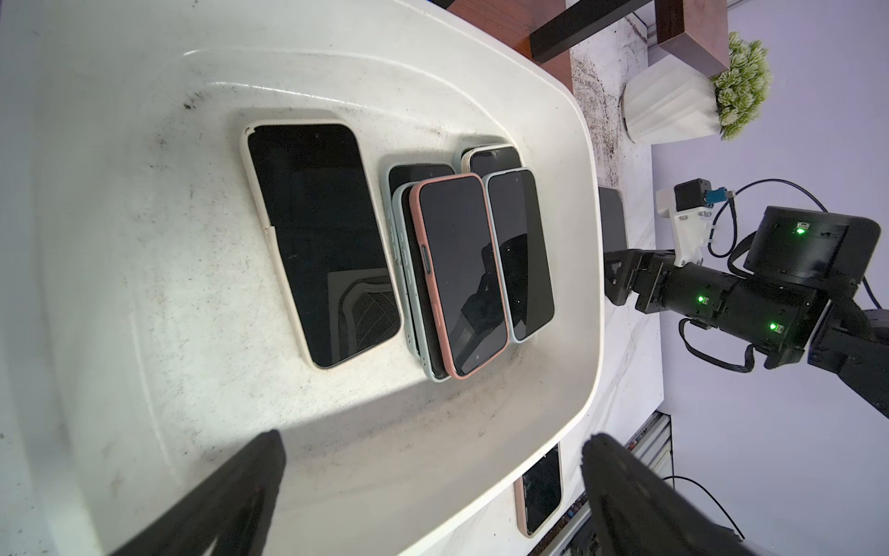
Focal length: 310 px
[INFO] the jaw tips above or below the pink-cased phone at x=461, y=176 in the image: below
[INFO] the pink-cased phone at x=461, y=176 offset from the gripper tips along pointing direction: 20.3 centimeters
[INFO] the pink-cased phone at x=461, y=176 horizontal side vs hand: right
